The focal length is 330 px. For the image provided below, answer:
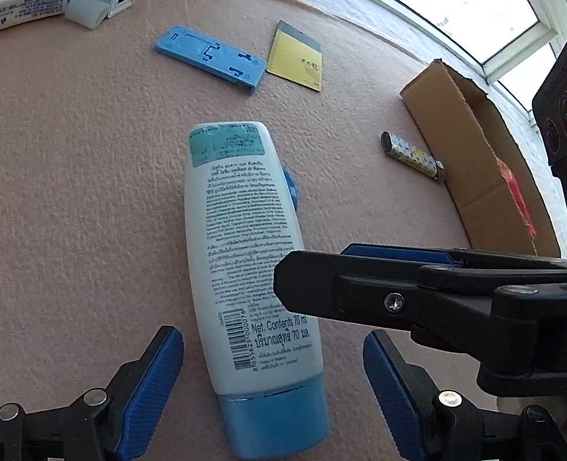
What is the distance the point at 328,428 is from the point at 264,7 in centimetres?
35.3

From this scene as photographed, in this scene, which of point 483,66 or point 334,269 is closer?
point 334,269

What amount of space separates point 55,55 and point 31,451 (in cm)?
20.5

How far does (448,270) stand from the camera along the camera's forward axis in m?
0.07

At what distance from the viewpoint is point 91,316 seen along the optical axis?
4.33 inches

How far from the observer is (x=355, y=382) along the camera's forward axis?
15.8 centimetres

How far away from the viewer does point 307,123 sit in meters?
0.22

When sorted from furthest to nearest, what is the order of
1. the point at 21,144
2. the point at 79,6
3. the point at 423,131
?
the point at 423,131 > the point at 79,6 > the point at 21,144

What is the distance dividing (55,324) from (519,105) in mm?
1632

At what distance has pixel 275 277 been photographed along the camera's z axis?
0.10 metres

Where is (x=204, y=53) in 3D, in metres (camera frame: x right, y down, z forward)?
(-0.053, -0.121, 0.194)

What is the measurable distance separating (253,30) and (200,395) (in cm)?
27.7

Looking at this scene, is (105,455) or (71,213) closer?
(105,455)

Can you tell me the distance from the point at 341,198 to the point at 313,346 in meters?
0.11

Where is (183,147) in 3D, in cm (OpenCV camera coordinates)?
(-5.3, -4.5, 16.4)

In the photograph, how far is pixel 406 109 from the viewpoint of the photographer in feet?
1.08

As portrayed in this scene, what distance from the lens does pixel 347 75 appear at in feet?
0.95

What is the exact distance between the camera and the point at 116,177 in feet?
0.45

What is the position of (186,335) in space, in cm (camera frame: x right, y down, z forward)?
(-4.1, 4.4, 12.7)

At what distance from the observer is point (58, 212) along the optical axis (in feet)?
0.39

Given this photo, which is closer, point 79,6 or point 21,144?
point 21,144

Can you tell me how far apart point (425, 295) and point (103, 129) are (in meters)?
0.16

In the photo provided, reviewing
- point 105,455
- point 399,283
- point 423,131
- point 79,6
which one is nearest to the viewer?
point 105,455
